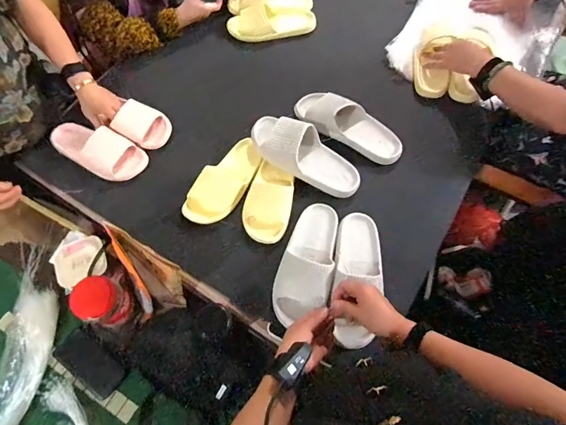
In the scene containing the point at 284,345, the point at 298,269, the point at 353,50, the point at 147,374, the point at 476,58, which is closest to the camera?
the point at 284,345

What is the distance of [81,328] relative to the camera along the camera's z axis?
80.1cm

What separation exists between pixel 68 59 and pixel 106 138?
7.79 inches

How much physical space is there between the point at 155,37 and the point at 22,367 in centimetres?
86.1

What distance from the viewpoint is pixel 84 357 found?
2.569 ft

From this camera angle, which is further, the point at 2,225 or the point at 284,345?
the point at 2,225

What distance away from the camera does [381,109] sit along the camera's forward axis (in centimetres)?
100.6

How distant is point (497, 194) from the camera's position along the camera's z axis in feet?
3.392

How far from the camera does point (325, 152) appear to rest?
0.852m

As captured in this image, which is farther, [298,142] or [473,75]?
[473,75]

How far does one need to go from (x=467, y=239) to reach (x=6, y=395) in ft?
3.922

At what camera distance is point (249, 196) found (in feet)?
2.718

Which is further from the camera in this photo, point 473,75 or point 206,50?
point 206,50

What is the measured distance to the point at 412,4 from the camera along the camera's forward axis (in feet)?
3.409

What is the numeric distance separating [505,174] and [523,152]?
0.116 metres

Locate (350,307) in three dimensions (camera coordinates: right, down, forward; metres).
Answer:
(0.116, 0.163, 0.628)

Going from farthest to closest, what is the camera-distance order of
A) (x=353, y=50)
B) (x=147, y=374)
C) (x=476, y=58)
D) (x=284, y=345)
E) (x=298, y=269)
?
1. (x=353, y=50)
2. (x=476, y=58)
3. (x=147, y=374)
4. (x=298, y=269)
5. (x=284, y=345)

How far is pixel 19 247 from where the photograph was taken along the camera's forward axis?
0.899 metres

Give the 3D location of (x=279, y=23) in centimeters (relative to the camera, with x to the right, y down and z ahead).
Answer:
(-1.0, -52.6, 101.8)

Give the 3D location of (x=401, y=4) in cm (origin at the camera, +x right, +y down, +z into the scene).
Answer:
(33.3, -58.5, 102.9)

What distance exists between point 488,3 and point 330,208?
81.6 centimetres

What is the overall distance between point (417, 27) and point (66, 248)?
1081 millimetres

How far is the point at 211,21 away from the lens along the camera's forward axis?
1052 millimetres
